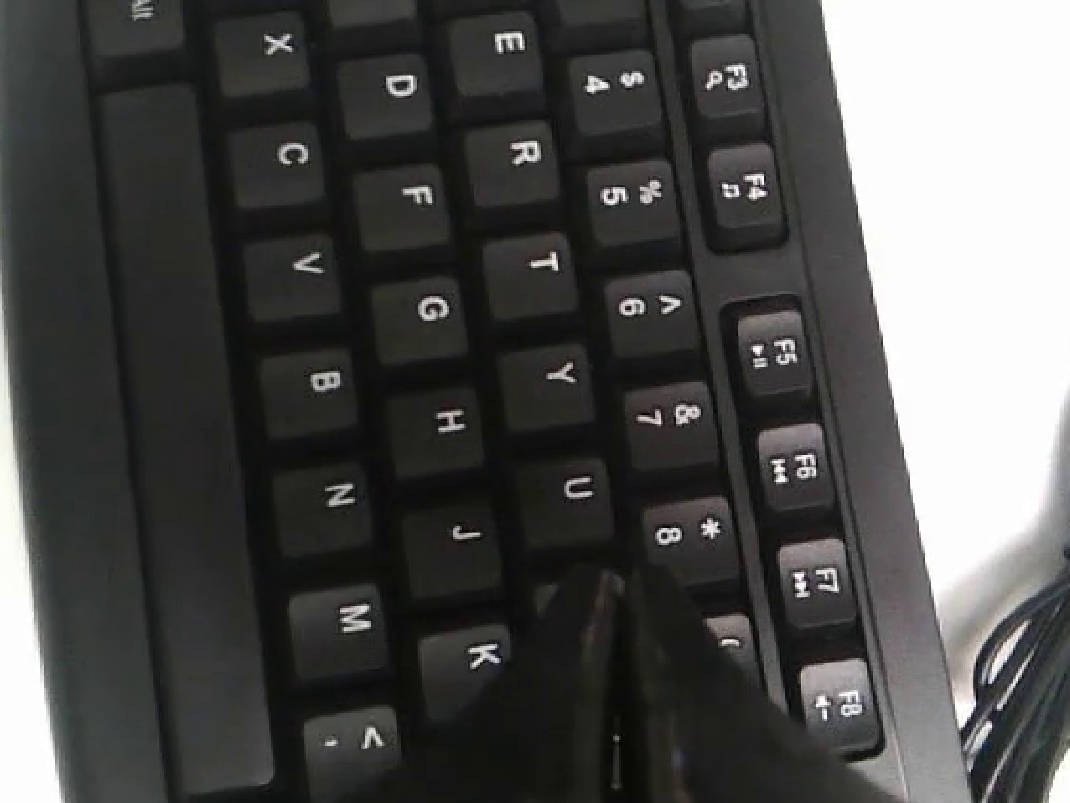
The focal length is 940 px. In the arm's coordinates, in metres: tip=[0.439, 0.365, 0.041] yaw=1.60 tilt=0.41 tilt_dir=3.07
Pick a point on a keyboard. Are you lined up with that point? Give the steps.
Keyboard: at (415, 306)
Where the gripper would land: (606, 641)
Offset right in the image ≈ -0.031 m
Offset up in the image ≈ 0.053 m
Image right, in the arm's axes = (cos(yaw), sin(yaw)) = (cos(1.60), sin(1.60)) = (-0.029, 1.000)
Image up, in the arm's axes = (-sin(yaw), cos(yaw)) = (-1.000, -0.029)
Move = offset right × image right + offset up × image up = -0.031 × (-0.029, 1.000) + 0.053 × (-1.000, -0.029) = (-0.052, -0.033) m
Target = tip + move = (0.439, 0.365) + (-0.052, -0.033) = (0.387, 0.332) m
Distance to move = √((-0.052)² + (-0.033)²) = 0.062 m
Lined up (within 0.02 m)? 0.062 ≥ 0.02, so no
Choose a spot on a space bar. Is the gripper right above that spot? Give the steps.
Space bar: at (174, 348)
Where the gripper would land: (606, 641)
Offset right in the image ≈ -0.070 m
Offset up in the image ≈ 0.045 m
Image right, in the arm's axes = (cos(yaw), sin(yaw)) = (cos(1.60), sin(1.60)) = (-0.029, 1.000)
Image up, in the arm's axes = (-sin(yaw), cos(yaw)) = (-1.000, -0.029)
Move = offset right × image right + offset up × image up = -0.070 × (-0.029, 1.000) + 0.045 × (-1.000, -0.029) = (-0.043, -0.071) m
Target = tip + move = (0.439, 0.365) + (-0.043, -0.071) = (0.396, 0.294) m
Distance to move = √((-0.043)² + (-0.071)²) = 0.083 m
Lined up (within 0.02 m)? 0.083 ≥ 0.02, so no
